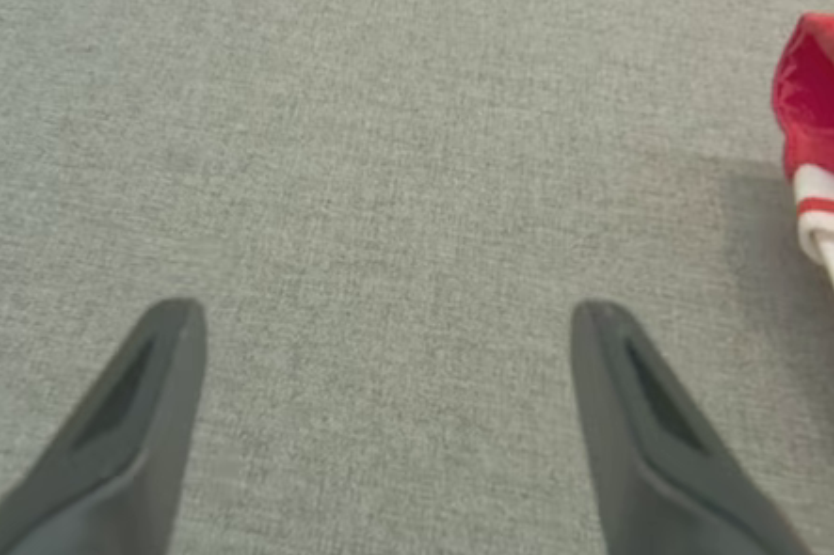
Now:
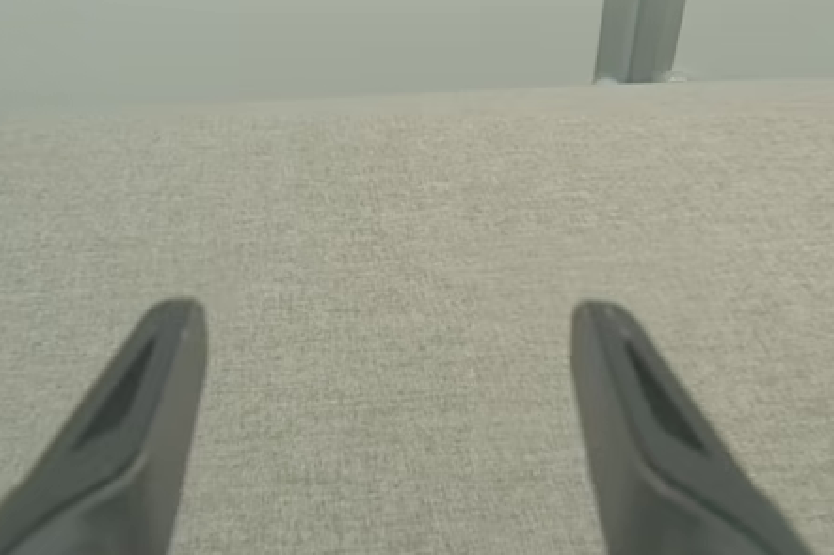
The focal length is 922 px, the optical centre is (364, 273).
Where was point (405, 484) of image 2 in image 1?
[733, 51]
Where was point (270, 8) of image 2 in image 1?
out of view
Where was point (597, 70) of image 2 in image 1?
out of view
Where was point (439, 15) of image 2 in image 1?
out of view
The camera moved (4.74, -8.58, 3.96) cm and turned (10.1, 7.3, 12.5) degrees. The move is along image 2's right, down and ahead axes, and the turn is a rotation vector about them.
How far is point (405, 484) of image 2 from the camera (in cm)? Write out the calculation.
In image 1: (733, 51)
Lens distortion: small
Without the rotation = (733, 51) rotated by (-10.1, -7.3, -12.5) degrees = (559, 165)
Disparity in y = 165 − 484 = -319 px
Pixels from centre = 165 − 273 = -108 px
Depth = (focal length × move down − pixels from centre × move ahead) / disparity = (922 × (-8.58) − (-108) × 3.96) / (-319) = (-7910.76 − (-427.68)) / (-319) = -7483.08 / (-319) = 23.5 cm
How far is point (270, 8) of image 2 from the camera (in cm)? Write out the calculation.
In image 1: out of view, so can't triangulate
Depth by eye ≈ 72.1 cm
